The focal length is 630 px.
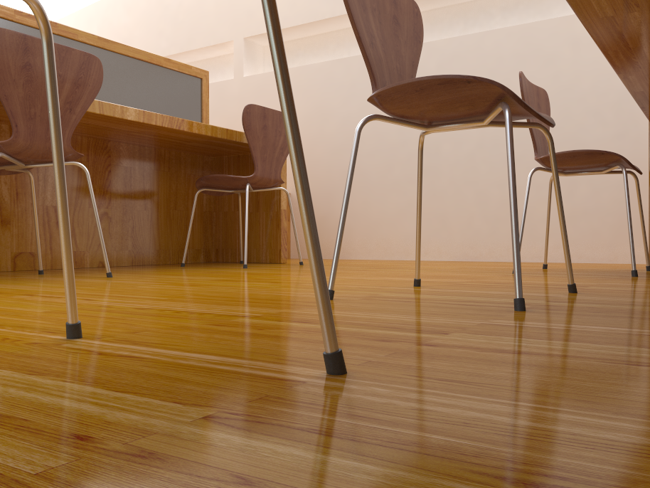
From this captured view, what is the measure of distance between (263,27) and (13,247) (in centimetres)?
237

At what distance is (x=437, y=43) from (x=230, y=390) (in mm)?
3297

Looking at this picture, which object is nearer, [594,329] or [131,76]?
[594,329]

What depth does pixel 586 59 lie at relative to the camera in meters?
3.06

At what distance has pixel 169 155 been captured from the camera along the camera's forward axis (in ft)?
10.1

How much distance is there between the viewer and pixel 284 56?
0.51 meters

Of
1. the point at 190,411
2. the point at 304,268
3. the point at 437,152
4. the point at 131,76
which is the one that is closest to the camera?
the point at 190,411

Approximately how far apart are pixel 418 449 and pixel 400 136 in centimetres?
335

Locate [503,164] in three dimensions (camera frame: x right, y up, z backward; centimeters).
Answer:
(92, 41, -328)

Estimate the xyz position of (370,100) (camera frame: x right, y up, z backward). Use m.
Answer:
(0.09, 0.28, -1.22)

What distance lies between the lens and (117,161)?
2.81m

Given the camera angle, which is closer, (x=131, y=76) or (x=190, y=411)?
(x=190, y=411)

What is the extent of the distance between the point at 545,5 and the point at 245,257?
84.4 inches

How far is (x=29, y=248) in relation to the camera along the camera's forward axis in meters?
2.45

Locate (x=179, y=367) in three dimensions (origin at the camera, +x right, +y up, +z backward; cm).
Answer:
(-13, -11, -56)

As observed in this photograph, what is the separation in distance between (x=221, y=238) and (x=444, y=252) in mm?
1205

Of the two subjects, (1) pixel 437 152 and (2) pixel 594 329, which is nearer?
(2) pixel 594 329

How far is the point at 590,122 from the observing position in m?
3.05

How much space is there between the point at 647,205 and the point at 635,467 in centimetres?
294

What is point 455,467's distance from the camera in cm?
31

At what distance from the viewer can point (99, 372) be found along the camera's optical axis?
541 millimetres

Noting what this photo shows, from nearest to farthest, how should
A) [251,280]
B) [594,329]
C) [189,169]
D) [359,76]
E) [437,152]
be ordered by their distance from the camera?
[594,329], [251,280], [189,169], [437,152], [359,76]

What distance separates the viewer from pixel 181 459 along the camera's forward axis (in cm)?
33
